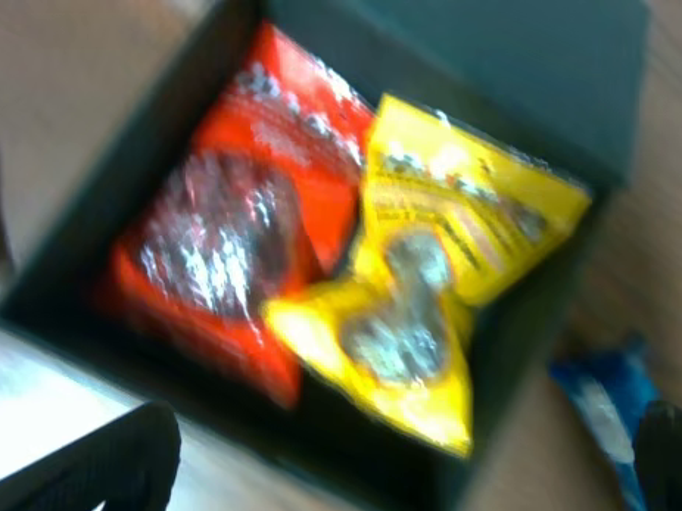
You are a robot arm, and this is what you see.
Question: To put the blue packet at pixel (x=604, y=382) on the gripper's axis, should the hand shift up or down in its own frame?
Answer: down

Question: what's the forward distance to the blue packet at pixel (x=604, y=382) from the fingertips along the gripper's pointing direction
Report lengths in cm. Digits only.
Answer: 14.6

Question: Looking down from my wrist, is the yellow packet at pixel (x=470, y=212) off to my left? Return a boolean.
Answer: False

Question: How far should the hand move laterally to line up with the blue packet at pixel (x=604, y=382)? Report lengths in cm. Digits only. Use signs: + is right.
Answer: 11.5

